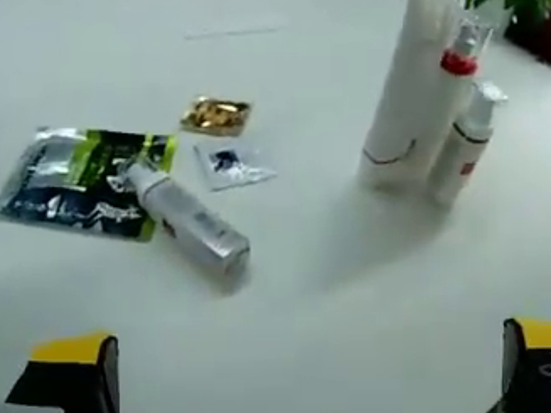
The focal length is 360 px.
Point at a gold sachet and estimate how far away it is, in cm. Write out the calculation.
Pixel: (214, 115)
Edges: (186, 113), (247, 120)
Size in pixels = sqrt((247 - 186)^2 + (120 - 113)^2) = 61 px
True size ≈ 6.5 cm
Depth = focal length * true size / size in pixels = 360 * 6.5 / 61 = 38.4 cm
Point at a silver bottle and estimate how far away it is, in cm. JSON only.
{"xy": [191, 218], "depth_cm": 22.9}
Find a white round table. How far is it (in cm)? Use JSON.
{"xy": [312, 316], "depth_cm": 22.0}
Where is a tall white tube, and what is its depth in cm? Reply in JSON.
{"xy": [405, 95], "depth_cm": 25.7}
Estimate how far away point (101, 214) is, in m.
0.246
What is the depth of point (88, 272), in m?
0.210
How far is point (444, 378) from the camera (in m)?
0.193
